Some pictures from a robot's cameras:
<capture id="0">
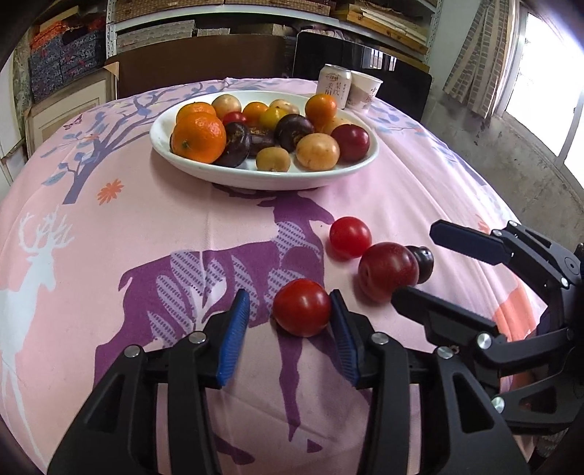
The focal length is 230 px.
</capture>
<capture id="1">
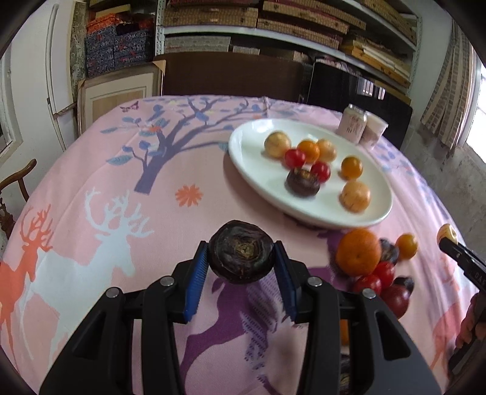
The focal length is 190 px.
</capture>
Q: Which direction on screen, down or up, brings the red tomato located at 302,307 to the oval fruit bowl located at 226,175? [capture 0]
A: up
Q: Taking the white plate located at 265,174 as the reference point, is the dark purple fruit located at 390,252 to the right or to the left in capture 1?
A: right
